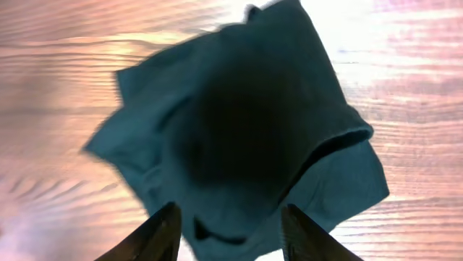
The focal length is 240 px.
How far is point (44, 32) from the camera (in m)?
0.25
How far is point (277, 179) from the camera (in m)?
0.23
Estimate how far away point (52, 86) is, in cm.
26.4
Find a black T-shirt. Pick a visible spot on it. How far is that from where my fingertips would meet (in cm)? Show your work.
Where the fingertips would meet: at (228, 215), depth ≈ 9.5 cm
Black T-shirt: at (218, 93), depth ≈ 22.4 cm
Ahead = object depth - fingertip depth = 22.4 - 9.5 = 12.9 cm
Right of the fingertips ≈ -1.0 cm
Down from the fingertips ≈ -6.9 cm
Straight-line distance = √(ahead² + right² + down²) = √(12.9² + (-1.0)² + (-6.9)²) = 14.7 cm
